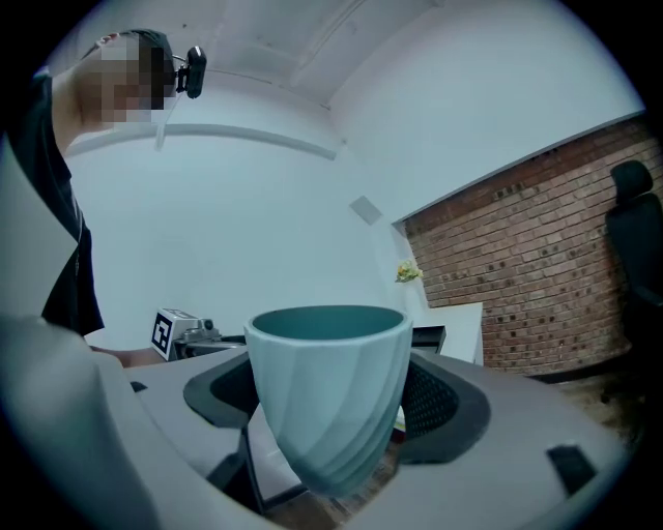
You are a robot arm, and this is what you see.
1. Estimate the real-world distance between the cup at (327, 388) and pixel (476, 242).
About 46.5 in
2. Is it pixel (447, 241) or the cup at (327, 388) that's farther from the camera?
Pixel (447, 241)
3. Need the closer of pixel (476, 242) and pixel (458, 336) to the camera.
Pixel (458, 336)
